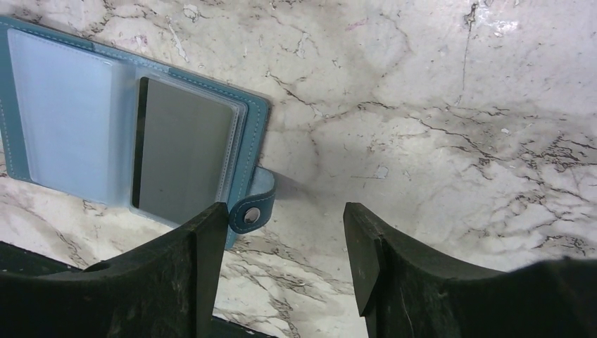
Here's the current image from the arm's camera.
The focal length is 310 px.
Quick one: is the grey credit card at pixel (185, 122) under 7 cm wide?
=> yes
Looking at this photo, what's the depth of the grey credit card at pixel (185, 122)?
=> Roughly 16.5 cm.
Where along the depth axis is the teal card holder at pixel (131, 134), counting from the camera?
=> Depth: 17.3 cm.
